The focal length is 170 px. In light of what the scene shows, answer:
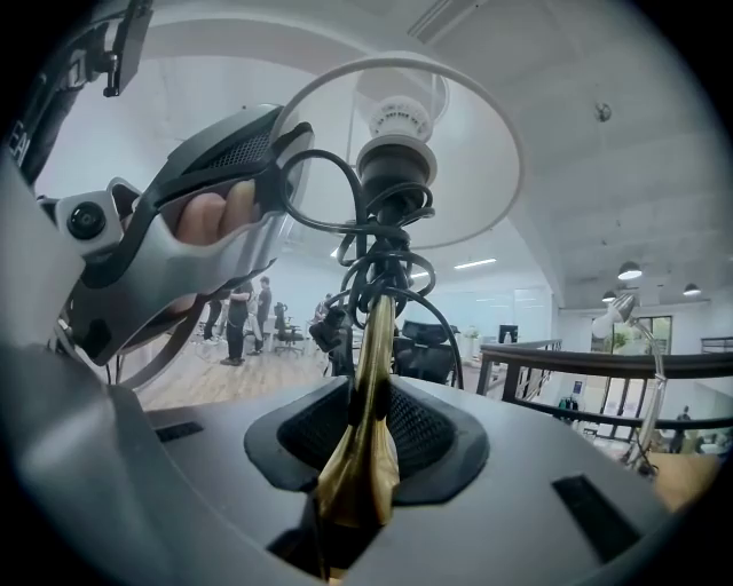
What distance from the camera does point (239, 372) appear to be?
2.168 metres

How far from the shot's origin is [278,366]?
9.231 feet

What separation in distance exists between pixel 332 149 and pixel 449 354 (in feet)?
9.758

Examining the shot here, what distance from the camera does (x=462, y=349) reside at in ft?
5.597

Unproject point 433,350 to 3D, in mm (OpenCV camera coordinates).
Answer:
(473, 424, 1181)

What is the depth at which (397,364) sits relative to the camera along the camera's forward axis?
140.8 cm

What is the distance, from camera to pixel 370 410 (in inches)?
3.72

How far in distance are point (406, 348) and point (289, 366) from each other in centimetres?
254.2

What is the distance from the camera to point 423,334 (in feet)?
3.839

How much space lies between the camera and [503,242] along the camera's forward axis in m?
3.895

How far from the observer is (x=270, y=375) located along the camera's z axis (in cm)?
233.1

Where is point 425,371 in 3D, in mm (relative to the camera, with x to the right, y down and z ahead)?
(454, 626, 1272)

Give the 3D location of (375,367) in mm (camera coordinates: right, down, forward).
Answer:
(4, 46, 101)

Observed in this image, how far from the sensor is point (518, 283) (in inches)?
156.00
